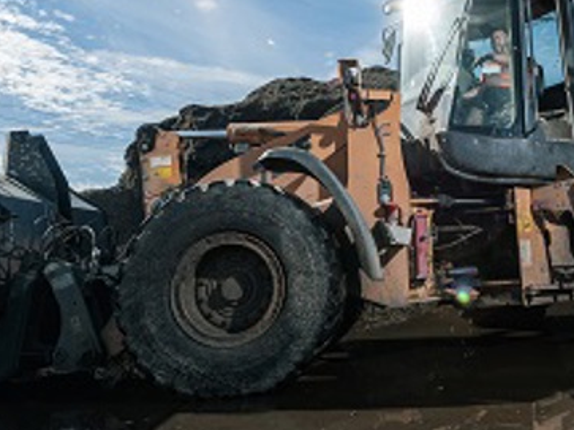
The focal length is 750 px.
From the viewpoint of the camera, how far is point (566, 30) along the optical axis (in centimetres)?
604

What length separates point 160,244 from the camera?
485 cm

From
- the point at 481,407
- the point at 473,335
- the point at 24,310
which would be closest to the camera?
the point at 481,407

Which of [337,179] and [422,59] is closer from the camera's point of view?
[337,179]

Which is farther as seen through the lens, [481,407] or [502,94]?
[502,94]

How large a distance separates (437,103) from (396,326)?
3.19 m

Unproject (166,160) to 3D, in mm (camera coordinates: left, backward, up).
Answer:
(851, -5882, 423)

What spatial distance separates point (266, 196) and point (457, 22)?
219cm

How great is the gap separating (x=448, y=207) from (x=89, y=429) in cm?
286

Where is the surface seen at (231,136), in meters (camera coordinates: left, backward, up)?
(0.37, -5.73, 0.59)

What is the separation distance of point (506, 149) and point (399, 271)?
4.95 feet

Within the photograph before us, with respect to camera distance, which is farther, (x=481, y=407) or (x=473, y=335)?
(x=473, y=335)

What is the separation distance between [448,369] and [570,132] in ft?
7.38

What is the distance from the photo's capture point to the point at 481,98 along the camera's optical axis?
5.52 meters

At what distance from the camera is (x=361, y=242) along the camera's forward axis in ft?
15.3

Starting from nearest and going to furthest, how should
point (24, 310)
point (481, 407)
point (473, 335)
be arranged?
1. point (481, 407)
2. point (24, 310)
3. point (473, 335)

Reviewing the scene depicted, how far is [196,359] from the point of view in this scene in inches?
186

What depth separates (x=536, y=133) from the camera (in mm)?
5743

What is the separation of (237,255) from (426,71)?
7.16 ft

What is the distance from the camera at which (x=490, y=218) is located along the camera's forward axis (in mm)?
5852

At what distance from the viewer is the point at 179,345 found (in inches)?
187

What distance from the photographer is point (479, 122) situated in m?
5.49

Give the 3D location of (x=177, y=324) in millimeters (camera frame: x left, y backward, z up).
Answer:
(612, -4801, -645)
